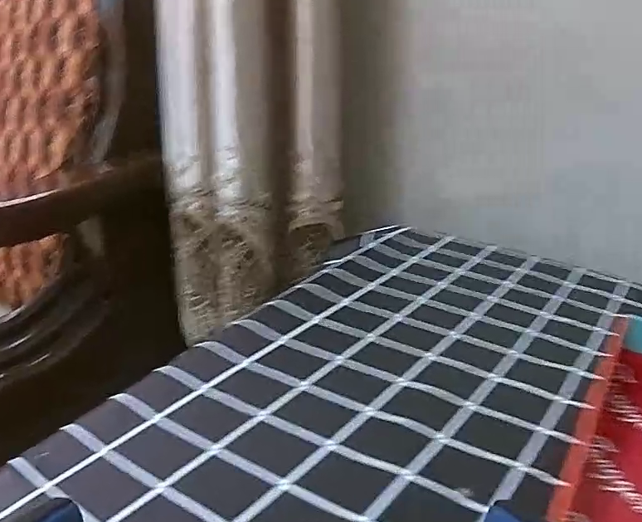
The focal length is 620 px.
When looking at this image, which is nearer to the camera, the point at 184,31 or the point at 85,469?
the point at 85,469

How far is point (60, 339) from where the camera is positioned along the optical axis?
683 millimetres

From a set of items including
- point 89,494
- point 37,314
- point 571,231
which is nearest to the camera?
point 89,494

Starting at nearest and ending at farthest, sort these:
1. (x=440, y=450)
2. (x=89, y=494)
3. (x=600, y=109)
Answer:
(x=89, y=494) → (x=440, y=450) → (x=600, y=109)

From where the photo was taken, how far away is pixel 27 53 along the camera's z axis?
772 millimetres

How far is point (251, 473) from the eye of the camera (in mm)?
294

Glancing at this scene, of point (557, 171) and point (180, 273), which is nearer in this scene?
point (557, 171)

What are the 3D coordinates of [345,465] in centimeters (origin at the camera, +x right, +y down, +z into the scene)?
(1.3, 10.3, 30.1)

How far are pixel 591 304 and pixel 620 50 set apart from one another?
249mm

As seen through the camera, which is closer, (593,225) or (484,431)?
(484,431)

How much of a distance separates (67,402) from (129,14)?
47.2 centimetres

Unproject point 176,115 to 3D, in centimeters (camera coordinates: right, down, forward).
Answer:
(-15.2, -15.9, 63.9)

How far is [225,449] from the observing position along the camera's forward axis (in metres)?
0.31

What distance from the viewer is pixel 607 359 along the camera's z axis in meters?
0.29

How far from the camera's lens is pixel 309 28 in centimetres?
59.8

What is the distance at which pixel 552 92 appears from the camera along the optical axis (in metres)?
0.57

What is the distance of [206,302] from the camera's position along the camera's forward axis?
0.68 meters

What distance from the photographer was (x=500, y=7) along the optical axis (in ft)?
1.89

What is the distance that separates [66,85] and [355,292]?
18.98 inches

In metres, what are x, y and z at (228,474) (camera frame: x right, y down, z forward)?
(-0.046, 0.106, 0.293)

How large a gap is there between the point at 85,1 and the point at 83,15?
0.82 inches

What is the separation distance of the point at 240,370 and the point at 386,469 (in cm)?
12.9

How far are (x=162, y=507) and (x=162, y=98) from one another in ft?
1.65
